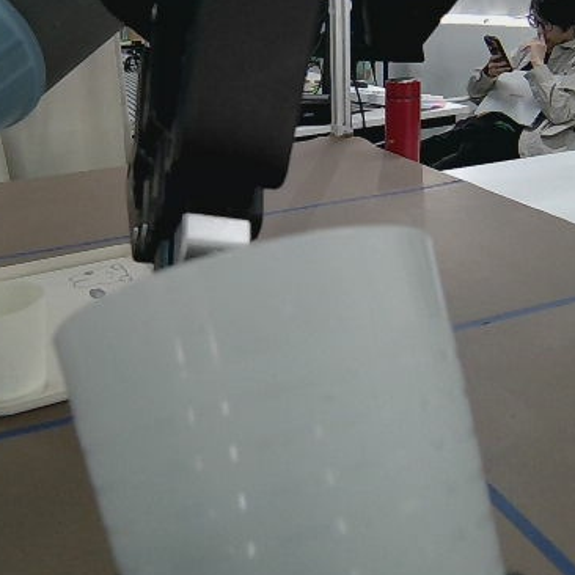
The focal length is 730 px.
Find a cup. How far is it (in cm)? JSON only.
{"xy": [269, 410], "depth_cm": 11.0}
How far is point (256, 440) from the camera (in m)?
0.11
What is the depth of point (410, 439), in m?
0.12
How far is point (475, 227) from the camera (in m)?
0.92
